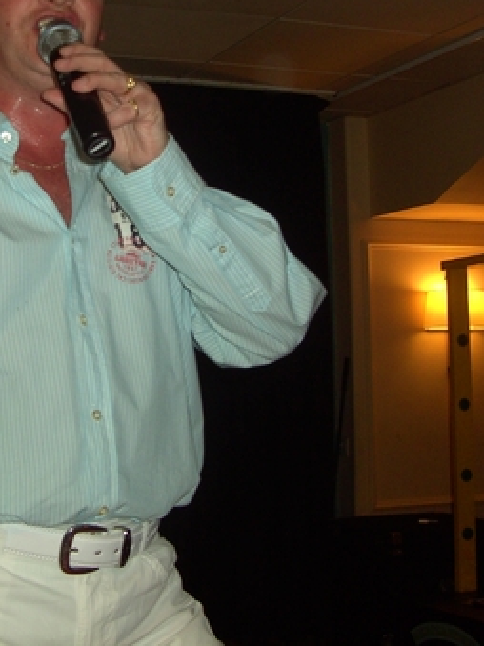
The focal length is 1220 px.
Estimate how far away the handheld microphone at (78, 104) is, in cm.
136.3
